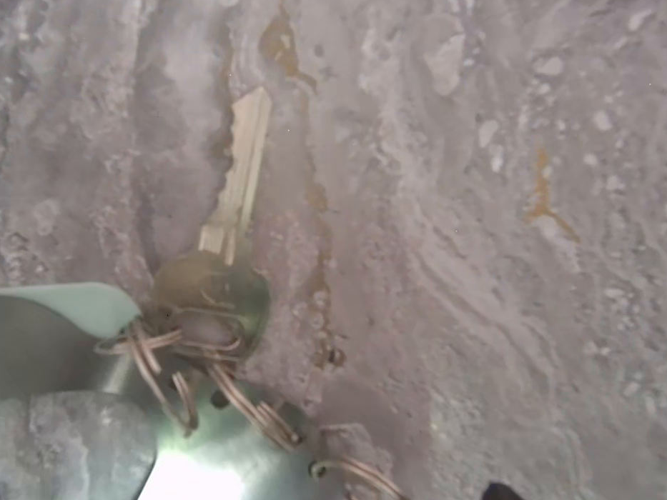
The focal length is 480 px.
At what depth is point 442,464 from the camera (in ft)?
0.391

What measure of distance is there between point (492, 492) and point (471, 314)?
0.033m

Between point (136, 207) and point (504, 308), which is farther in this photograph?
point (504, 308)

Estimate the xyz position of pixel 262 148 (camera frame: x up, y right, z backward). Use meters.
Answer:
(0.020, -0.015, -0.097)

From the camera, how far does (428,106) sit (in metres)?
0.104

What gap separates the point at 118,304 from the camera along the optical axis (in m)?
0.096

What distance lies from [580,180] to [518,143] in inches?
0.61

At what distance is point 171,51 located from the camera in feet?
0.296

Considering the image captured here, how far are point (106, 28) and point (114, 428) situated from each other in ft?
0.261

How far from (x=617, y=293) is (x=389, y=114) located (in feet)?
0.207

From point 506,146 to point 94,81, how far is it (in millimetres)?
85

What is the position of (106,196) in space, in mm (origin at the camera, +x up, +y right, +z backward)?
(10, -47, -92)

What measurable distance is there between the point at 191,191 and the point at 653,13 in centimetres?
9.9

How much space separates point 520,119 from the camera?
108mm

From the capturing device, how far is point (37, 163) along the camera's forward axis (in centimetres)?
8.8

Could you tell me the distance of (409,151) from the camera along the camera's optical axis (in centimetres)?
10.4

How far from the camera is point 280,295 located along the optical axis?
10.4cm

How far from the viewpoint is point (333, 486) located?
0.375 feet

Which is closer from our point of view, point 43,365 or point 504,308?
point 43,365

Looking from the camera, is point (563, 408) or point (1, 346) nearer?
point (1, 346)

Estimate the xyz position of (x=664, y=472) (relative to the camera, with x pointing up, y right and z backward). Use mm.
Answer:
(-48, 75, -132)
